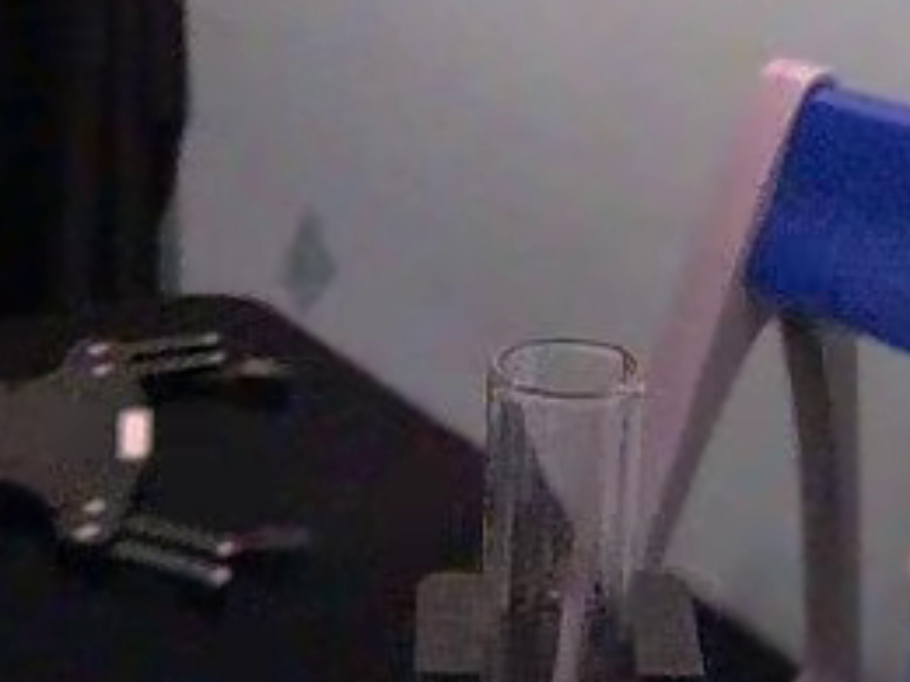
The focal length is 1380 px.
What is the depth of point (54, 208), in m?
1.08
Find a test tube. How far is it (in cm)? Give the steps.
Location: (561, 512)
Edge pixels: (492, 613), (622, 616)
Size in the image = √((622 - 492)² + (616 - 613)²) = 130 px
Actual size ≈ 1.3 cm
Distance from the camera = focal length × actual size / size in the image = 1380 × 1.3 / 130 = 13.8 cm
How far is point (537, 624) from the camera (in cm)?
14.1
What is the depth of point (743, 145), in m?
0.44
